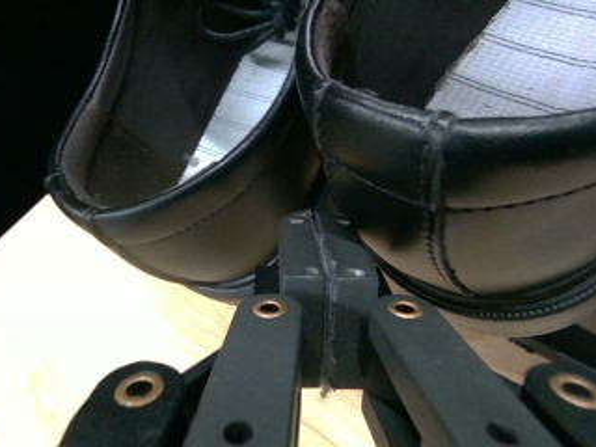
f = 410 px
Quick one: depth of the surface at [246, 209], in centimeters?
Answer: 12.0 cm.
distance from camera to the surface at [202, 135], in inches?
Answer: 7.2 in.
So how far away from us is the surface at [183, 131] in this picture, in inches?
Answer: 6.9 in.
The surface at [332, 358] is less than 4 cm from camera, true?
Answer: Nope.
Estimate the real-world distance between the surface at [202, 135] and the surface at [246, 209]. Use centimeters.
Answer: 7.7 cm.
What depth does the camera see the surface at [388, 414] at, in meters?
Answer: 0.070 m.
